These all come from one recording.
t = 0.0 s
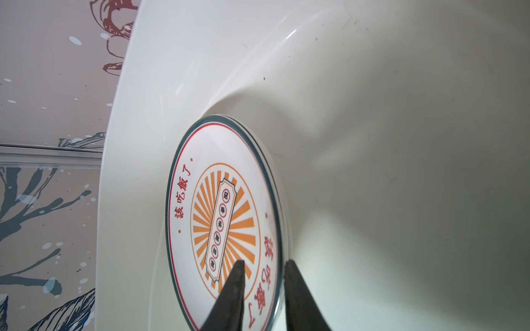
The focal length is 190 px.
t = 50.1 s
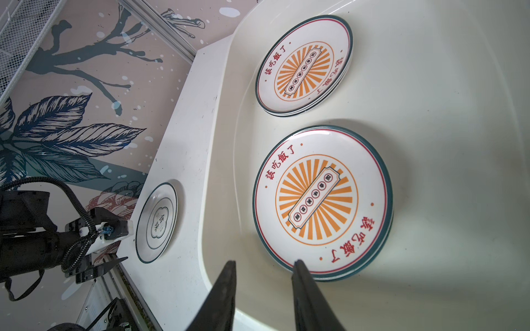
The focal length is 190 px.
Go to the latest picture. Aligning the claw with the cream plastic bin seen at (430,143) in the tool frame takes 18.5 cm right and 1.3 cm up.
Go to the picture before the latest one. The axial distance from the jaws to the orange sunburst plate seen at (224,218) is 6.2 cm.
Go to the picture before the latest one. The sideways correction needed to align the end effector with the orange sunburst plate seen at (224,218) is 3.3 cm left.
